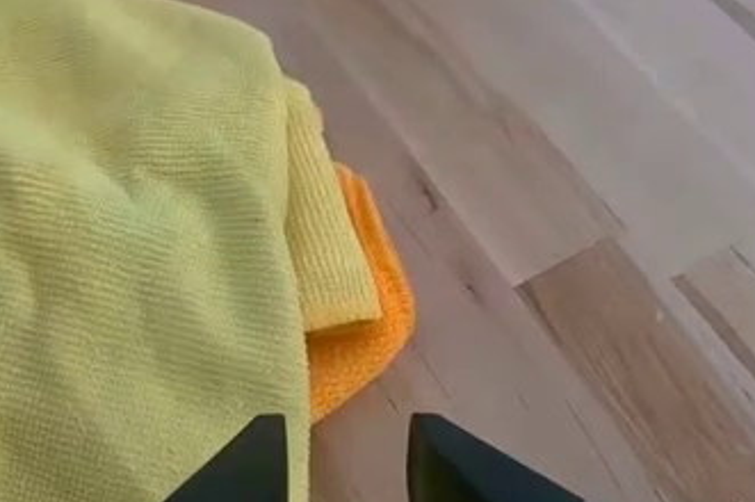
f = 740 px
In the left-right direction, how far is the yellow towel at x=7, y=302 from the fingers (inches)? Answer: Left 3.1 in
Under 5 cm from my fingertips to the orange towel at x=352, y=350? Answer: Nope
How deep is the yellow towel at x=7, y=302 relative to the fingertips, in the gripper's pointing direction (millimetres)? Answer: 72 mm
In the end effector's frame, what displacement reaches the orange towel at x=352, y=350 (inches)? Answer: Right 0.3 in; down 1.0 in; forward 3.7 in
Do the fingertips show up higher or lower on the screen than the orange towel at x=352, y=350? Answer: Lower
